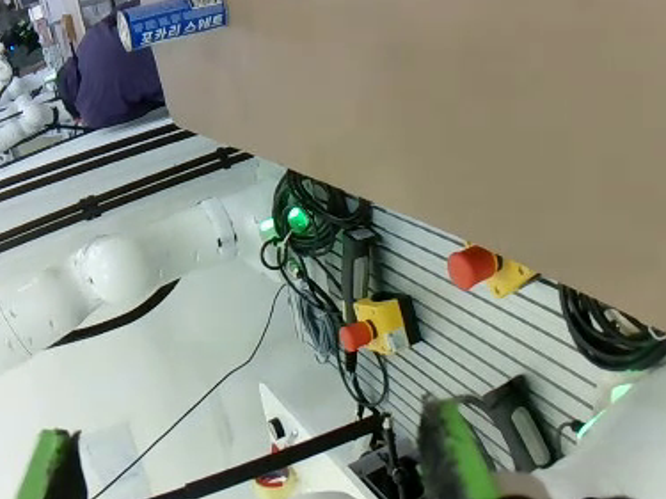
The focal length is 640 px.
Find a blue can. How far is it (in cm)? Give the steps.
Location: (198, 11)
Edge pixels: (120, 32), (225, 4)
Size in the image = √((225 - 120)² + (32 - 4)²) = 109 px
Actual size ≈ 13.8 cm
Distance = focal length × actual size / size in the image = 640 × 13.8 / 109 = 81.0 cm
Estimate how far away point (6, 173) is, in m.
1.667
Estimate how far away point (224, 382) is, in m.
1.858
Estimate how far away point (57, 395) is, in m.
1.720
